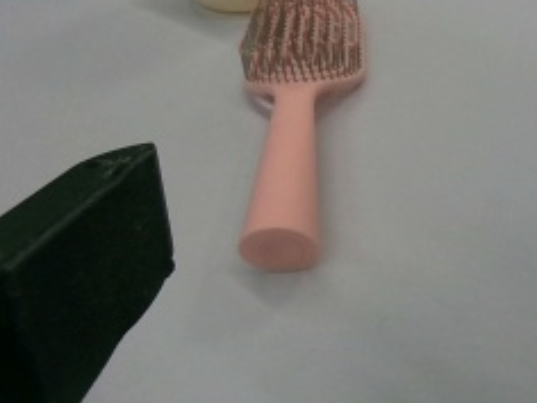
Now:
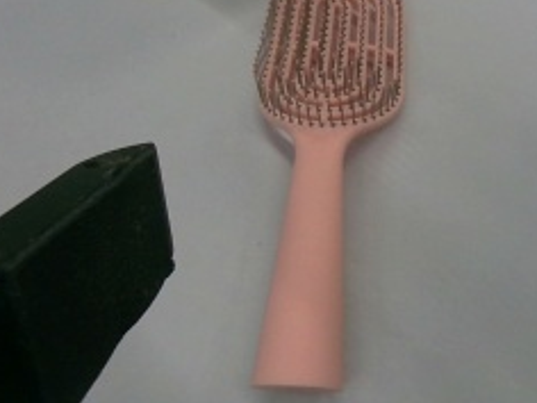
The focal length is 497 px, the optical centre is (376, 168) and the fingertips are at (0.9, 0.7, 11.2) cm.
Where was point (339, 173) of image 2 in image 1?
[310, 113]
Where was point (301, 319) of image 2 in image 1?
[281, 189]
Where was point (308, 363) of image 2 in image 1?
[287, 215]
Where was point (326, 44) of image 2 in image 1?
[298, 38]
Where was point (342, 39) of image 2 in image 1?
[311, 35]
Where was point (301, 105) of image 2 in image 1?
[278, 73]
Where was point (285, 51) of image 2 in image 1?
[265, 43]
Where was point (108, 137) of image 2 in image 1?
[112, 134]
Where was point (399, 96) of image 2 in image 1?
[361, 68]
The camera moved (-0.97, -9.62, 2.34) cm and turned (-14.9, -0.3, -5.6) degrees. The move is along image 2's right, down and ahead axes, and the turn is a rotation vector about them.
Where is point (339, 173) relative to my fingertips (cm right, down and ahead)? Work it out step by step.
Same point in image 1: (310, 113)
Lens distortion: small
Without the rotation = (310, 113) rotated by (14.9, 0.3, 5.6) degrees = (321, -31)
Shift in y = -31 − 173 = -204 px
Pixels from centre = -31 − 168 = -199 px
Depth = (focal length × move down − pixels from centre × move ahead) ÷ shift = (497 × (-9.62) − (-199) × 2.34) ÷ (-204) = (-4781.14 − (-465.66)) ÷ (-204) = -4315.48 ÷ (-204) = 21.2 cm
Right of the camera = (x − centre x) × depth ÷ focal length = (339 − 376) × 21.2 ÷ 497 = -1.6 cm
Down from the camera = (y − centre y) × depth ÷ focal length = (173 − 168) × 21.2 ÷ 497 = 0.2 cm
Offset = (right, down, depth) − fingertips = (-1.6, 0.2, 21.2) − (0.9, 0.7, 11.2) = (-2.5, -0.5, 10.0) cm
Between the fingers? no
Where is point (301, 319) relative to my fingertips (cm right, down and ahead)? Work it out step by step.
Same point in image 1: (281, 189)
Lens distortion: small
Without the rotation = (281, 189) rotated by (14.9, 0.3, 5.6) degrees = (286, 49)
Shift in y = 49 − 319 = -270 px
Pixels from centre = 49 − 168 = -119 px
Depth = (focal length × move down − pixels from centre × move ahead) ÷ shift = (497 × (-9.62) − (-119) × 2.34) ÷ (-270) = (-4781.14 − (-278.46)) ÷ (-270) = -4502.68 ÷ (-270) = 16.7 cm
Right of the camera = (x − centre x) × depth ÷ focal length = (301 − 376) × 16.7 ÷ 497 = -2.5 cm
Down from the camera = (y − centre y) × depth ÷ focal length = (319 − 168) × 16.7 ÷ 497 = 5.1 cm
Offset = (right, down, depth) − fingertips = (-2.5, 5.1, 16.7) − (0.9, 0.7, 11.2) = (-3.4, 4.4, 5.5) cm
Between the fingers? no
